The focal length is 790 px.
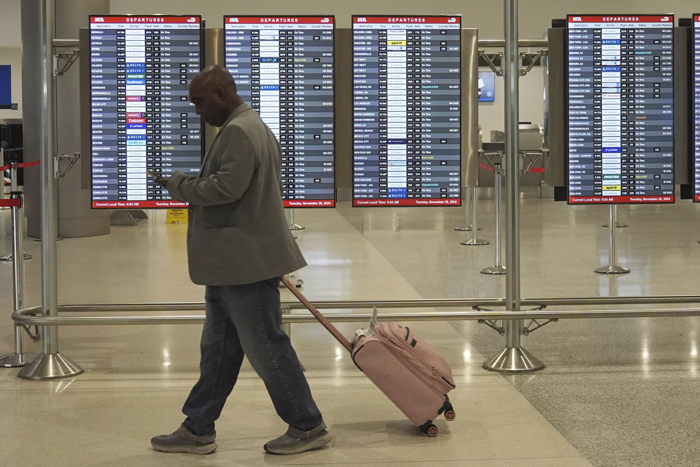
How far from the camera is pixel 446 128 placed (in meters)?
4.73

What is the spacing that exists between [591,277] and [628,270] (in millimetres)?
533

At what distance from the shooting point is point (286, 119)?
15.4 feet

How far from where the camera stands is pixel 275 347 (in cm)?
320

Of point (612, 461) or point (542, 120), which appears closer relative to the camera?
point (612, 461)

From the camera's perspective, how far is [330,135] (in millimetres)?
4691

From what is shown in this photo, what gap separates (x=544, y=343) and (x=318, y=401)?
1783 mm

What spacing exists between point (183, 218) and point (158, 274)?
15.3ft

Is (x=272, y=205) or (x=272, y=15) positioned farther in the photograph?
(x=272, y=15)

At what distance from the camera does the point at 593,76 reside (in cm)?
467

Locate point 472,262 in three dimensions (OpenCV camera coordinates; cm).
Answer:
(128, 31, 830)

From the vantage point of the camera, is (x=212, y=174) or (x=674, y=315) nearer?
(x=212, y=174)

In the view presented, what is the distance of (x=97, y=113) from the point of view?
4621 millimetres

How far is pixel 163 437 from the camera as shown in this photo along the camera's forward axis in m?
3.35

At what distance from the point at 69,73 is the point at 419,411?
837 centimetres

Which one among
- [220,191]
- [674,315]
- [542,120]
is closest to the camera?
[220,191]

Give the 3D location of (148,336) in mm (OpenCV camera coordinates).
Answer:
(-1380, 705, 5445)

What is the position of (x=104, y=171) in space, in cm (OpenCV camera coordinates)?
(-143, -36, 462)

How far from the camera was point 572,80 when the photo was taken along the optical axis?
4656 millimetres

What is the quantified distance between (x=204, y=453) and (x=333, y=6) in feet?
46.8

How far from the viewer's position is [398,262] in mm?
8281

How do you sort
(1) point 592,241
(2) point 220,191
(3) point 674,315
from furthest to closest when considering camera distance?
1. (1) point 592,241
2. (3) point 674,315
3. (2) point 220,191

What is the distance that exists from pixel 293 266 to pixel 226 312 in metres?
0.34
